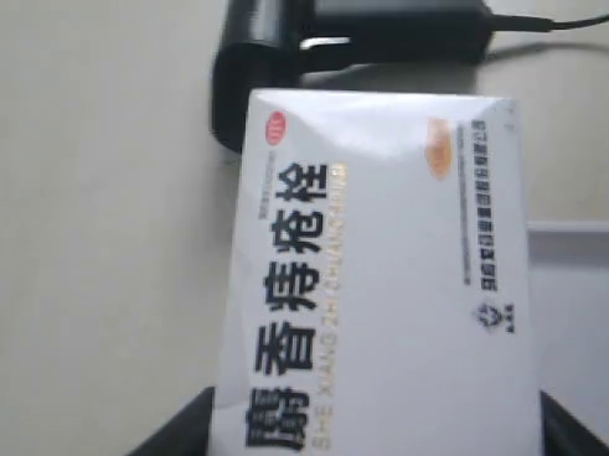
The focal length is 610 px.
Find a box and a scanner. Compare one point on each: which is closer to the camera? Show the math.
Box: pixel (378, 286), depth ≈ 10.4 cm
Scanner: pixel (351, 37), depth ≈ 32.7 cm
Comparison: 10.4 < 32.7
Closer to the camera: box
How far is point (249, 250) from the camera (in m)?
0.105
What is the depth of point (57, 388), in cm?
24.9
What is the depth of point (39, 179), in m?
0.296
